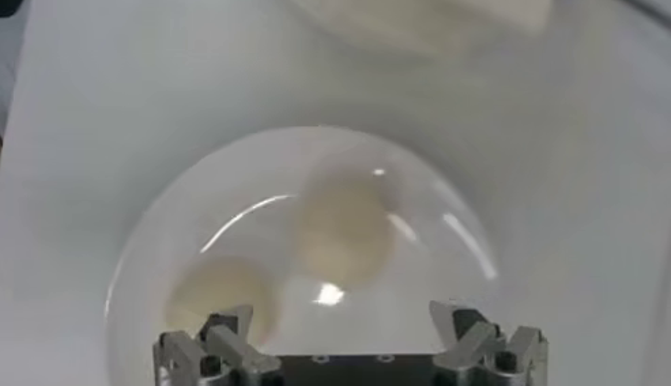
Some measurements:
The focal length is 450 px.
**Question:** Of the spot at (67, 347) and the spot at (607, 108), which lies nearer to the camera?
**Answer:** the spot at (67, 347)

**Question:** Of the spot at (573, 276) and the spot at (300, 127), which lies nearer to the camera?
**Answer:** the spot at (300, 127)

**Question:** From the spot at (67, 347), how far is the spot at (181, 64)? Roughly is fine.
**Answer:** about 23 cm

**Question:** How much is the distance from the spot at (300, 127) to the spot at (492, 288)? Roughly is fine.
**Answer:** about 21 cm

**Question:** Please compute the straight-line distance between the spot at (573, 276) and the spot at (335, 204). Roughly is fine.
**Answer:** about 22 cm

